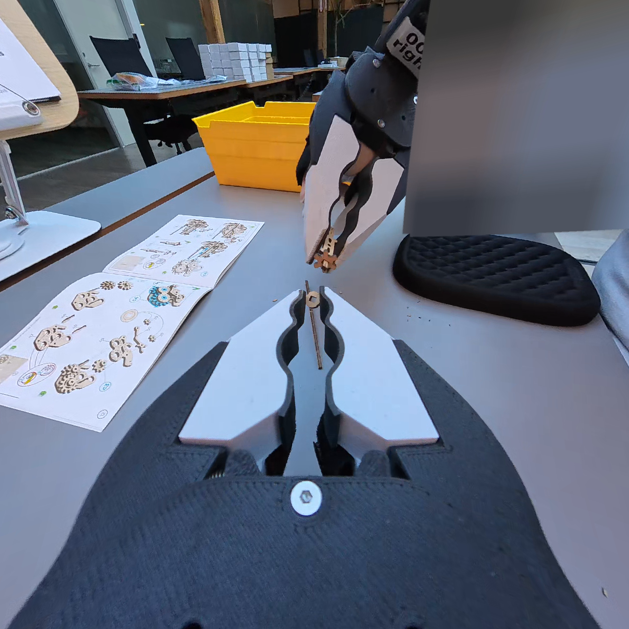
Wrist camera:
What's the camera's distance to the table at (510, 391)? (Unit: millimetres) Approx. 191 millimetres.
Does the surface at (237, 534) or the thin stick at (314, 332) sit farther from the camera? The thin stick at (314, 332).
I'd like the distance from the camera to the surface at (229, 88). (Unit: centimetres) Approx. 238.3 centimetres.
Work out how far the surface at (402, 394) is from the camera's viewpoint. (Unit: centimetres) Approx. 7.5 centimetres.
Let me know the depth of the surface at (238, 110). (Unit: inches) Approx. 20.5 inches.
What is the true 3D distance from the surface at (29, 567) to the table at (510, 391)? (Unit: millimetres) Approx. 296 millimetres.
